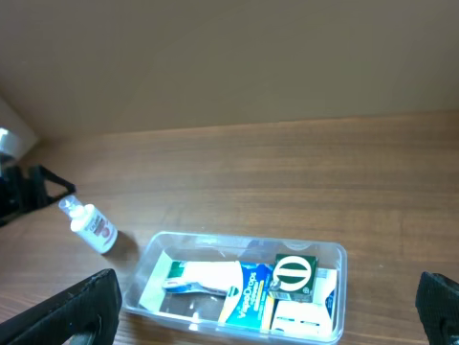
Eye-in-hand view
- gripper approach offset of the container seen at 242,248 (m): 0.330
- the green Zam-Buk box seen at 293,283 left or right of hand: right
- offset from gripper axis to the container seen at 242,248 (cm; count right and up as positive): -5.7, -24.9
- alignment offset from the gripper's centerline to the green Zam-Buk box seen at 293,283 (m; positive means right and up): 0.022, -0.254
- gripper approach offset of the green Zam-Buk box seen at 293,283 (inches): 10.3
